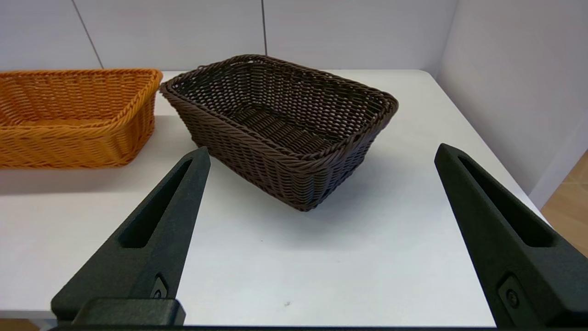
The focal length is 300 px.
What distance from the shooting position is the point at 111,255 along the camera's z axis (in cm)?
7.3

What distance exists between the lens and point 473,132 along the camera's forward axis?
47.8 cm

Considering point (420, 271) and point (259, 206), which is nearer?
point (420, 271)

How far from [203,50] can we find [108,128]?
384 millimetres

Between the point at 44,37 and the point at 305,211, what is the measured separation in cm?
76.9

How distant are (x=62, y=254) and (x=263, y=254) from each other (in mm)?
221

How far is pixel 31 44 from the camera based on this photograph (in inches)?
27.67

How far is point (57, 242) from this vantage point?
0.335m

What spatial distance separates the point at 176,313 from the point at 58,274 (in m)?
0.336

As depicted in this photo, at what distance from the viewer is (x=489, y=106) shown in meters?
0.500

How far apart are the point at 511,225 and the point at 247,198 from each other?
317 mm

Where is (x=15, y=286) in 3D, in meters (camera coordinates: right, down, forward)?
(-0.278, 0.121, 0.295)

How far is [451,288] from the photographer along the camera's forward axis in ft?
0.915

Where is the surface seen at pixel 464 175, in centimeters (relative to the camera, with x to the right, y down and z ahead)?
(5.9, 0.4, 10.2)

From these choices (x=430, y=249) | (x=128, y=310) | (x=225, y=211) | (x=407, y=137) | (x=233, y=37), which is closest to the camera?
(x=128, y=310)

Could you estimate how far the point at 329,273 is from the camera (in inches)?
11.61

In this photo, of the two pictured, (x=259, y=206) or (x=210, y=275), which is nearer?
(x=210, y=275)

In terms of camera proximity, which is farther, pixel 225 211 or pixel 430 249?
pixel 225 211

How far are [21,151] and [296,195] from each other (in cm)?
38.6

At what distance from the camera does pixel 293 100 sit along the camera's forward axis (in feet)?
1.613

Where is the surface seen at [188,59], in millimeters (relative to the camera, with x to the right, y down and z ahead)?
(-255, -254, 708)

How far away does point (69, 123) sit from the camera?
1.769ft

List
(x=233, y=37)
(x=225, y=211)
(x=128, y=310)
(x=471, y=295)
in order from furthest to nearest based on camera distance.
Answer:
(x=233, y=37), (x=225, y=211), (x=471, y=295), (x=128, y=310)
